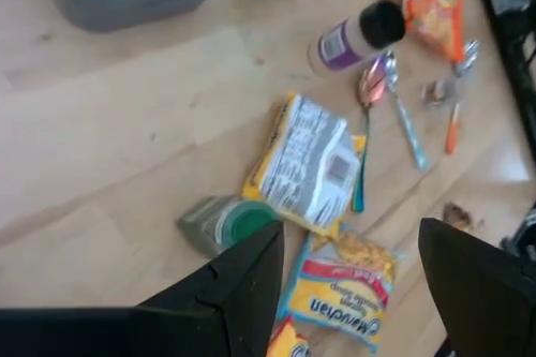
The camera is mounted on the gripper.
Treating the image as a 2D array with row 0 at the bottom, is the silver packet at (304,166) in a higher-numbered row than the green-lidded jar at (228,222)? -> yes
To get the green-lidded jar at (228,222) farther from the gripper, should someone slide it right or left in the camera image? -> left
Suppose someone insists the silver packet at (304,166) is not farther from the camera than the green-lidded jar at (228,222). Are they right or wrong? -> wrong
